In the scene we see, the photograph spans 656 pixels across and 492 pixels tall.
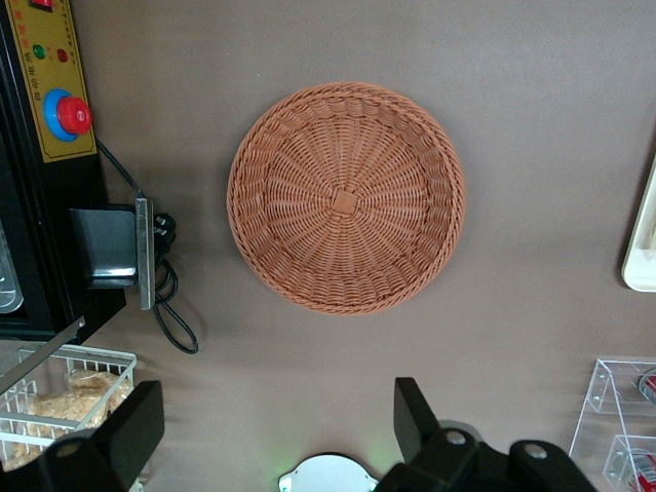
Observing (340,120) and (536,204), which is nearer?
(340,120)

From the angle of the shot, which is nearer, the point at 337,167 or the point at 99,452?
the point at 99,452

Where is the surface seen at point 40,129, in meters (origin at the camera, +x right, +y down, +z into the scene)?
(-0.311, -0.126, 0.433)

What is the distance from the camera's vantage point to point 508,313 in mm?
583

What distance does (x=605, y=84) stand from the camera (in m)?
0.47

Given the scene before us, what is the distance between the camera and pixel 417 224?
1.735 ft

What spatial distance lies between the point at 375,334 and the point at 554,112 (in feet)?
1.26

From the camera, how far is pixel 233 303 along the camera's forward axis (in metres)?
0.61

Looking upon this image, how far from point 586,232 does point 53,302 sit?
688 mm

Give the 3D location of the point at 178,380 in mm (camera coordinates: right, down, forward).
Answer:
(-254, 228, 671)

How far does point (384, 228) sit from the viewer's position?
0.54 m

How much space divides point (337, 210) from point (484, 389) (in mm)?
379

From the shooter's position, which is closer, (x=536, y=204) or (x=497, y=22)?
(x=497, y=22)

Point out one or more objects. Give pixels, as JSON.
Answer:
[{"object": "tray", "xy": [645, 246]}]

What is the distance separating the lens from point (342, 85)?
0.45 meters

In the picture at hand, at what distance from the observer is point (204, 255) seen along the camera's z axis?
587 mm

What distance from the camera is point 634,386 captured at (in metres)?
0.61

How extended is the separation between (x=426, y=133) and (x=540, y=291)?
297mm
